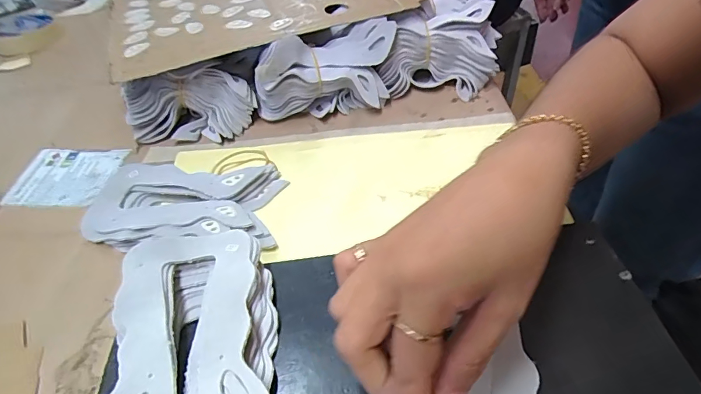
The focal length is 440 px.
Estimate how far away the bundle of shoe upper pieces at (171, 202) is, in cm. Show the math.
Opposite edges: (80, 232), (270, 232)
Physical size ~ 15.0 cm
Size in the image = 270 - 80 = 190 px
Distance = focal length * physical size / size in the image = 440 * 15.0 / 190 = 34.7 cm
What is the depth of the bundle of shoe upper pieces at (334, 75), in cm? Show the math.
Opposite edges: (255, 72), (391, 50)
Physical size ~ 13.5 cm
Size in the image = sqrt((391 - 255)**2 + (72 - 50)**2) = 138 px
Distance = focal length * physical size / size in the image = 440 * 13.5 / 138 = 43.0 cm
